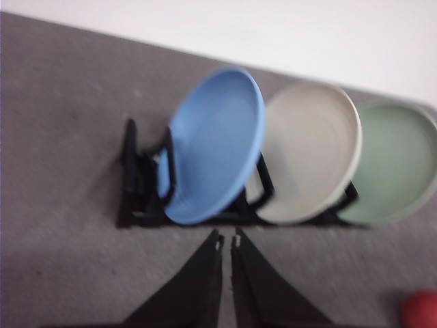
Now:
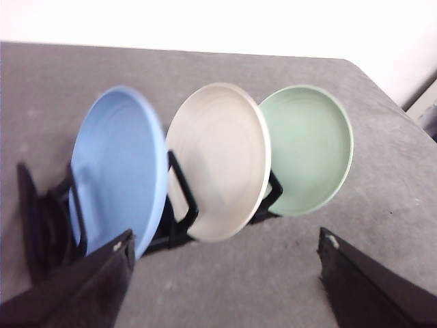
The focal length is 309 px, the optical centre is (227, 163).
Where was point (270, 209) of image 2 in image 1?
[337, 213]
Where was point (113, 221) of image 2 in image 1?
[194, 187]
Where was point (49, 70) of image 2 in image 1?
[155, 63]
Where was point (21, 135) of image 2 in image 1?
[127, 108]
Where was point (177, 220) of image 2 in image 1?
[248, 202]
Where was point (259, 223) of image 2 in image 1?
[324, 226]
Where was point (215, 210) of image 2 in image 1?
[286, 198]
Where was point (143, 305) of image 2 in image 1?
hidden
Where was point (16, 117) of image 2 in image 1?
[124, 94]
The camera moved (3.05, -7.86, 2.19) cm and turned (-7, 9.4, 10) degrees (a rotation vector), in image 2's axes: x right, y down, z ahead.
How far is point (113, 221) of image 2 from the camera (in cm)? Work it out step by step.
In image 1: (194, 187)
Lens distortion: small
With the camera's turn undone = (194, 187) rotated by (7, -9.4, -10) degrees = (143, 159)
Shift in y = 159 - 221 = -62 px
Pixels from centre = 159 - 163 = -4 px
Depth = (focal length * move down - pixels from centre * move ahead) / shift = (309 * (-7.86) - (-4) * 2.19) / (-62) = (-2428.74 - (-8.76)) / (-62) = -2419.98 / (-62) = 39.0 cm
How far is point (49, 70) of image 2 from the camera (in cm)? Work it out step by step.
In image 1: (155, 63)
Lens distortion: small
With the camera's turn undone = (155, 63) rotated by (7, -9.4, -10) degrees = (72, 32)
Shift in y = 32 - 70 = -38 px
Pixels from centre = 32 - 163 = -131 px
Depth = (focal length * move down - pixels from centre * move ahead) / shift = (309 * (-7.86) - (-131) * 2.19) / (-38) = (-2428.74 - (-286.89)) / (-38) = -2141.85 / (-38) = 56.4 cm
